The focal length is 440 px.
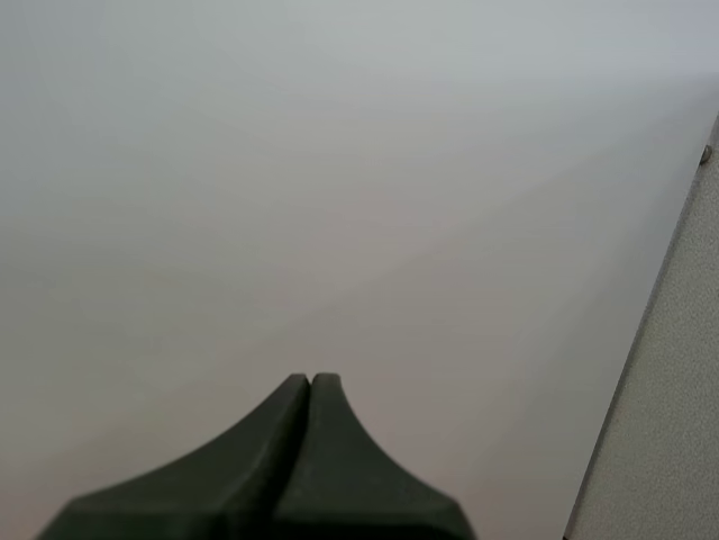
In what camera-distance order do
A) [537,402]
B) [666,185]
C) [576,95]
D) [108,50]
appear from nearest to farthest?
[108,50] < [576,95] < [666,185] < [537,402]

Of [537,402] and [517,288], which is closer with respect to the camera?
[517,288]

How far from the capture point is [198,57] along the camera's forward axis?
37.0 cm

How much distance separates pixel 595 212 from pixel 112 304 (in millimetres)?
499

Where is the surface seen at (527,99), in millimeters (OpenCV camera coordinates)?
(156, -166, 410)

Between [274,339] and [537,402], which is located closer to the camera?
[274,339]

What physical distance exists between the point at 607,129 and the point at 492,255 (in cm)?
16.6

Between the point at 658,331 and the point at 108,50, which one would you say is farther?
the point at 658,331

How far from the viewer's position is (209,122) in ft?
1.26

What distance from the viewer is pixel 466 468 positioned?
0.54 metres

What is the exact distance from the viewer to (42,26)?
35.3 centimetres

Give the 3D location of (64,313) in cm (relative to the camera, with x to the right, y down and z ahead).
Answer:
(-29.1, 3.8, 42.1)

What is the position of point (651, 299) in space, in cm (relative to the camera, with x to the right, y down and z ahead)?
(33.0, 2.9, 49.4)

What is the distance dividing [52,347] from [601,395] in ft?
2.01

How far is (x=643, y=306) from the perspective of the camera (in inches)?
19.41

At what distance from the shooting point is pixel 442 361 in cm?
48.6

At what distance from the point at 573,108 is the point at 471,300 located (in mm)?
214

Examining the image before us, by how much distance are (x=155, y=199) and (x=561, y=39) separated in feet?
1.32

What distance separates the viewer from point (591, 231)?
1.504 feet

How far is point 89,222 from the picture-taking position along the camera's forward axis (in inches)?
15.69

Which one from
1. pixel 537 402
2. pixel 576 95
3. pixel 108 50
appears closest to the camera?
pixel 108 50

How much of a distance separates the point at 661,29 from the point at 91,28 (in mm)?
507

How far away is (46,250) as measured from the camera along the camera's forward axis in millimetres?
402
